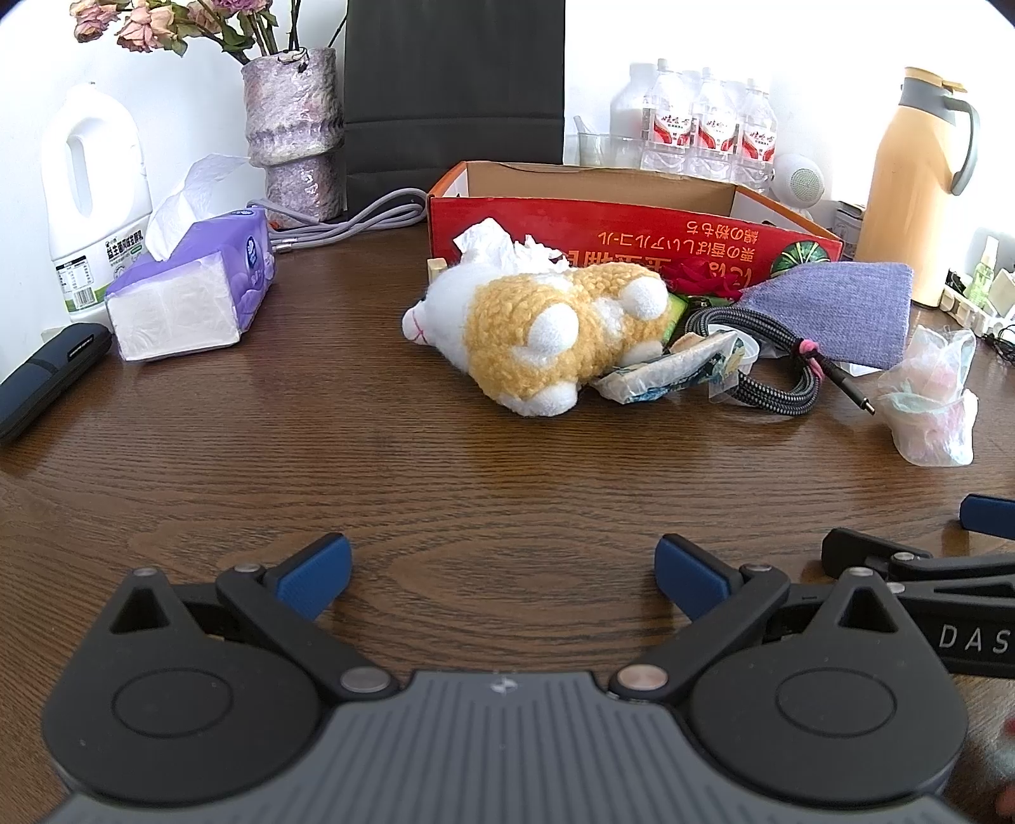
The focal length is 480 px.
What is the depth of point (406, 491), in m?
0.18
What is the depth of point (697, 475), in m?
0.19
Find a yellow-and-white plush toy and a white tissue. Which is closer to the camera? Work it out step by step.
Yellow-and-white plush toy: at (530, 338), depth ≈ 18.1 cm
White tissue: at (188, 204), depth ≈ 26.5 cm
Depths: 18.1 < 26.5
Answer: yellow-and-white plush toy
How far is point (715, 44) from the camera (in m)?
0.43
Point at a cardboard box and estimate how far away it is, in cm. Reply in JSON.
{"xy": [650, 218], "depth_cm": 28.9}
